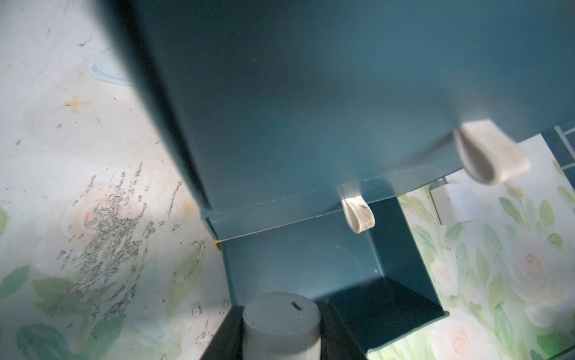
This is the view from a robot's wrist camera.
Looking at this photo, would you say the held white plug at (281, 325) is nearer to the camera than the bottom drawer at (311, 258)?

Yep.

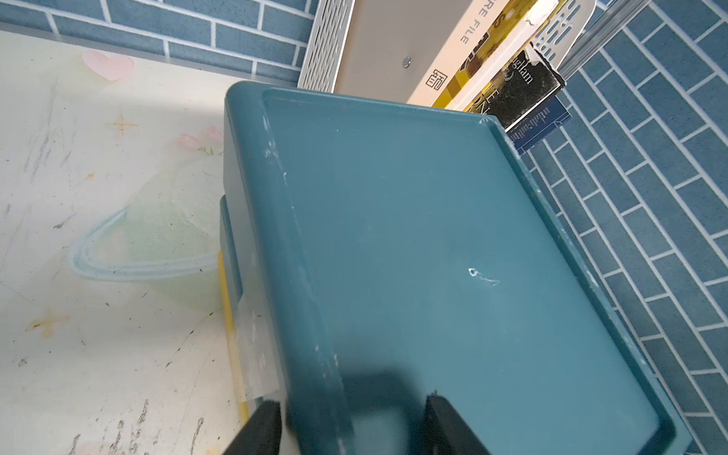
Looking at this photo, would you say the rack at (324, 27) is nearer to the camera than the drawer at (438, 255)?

Nope.

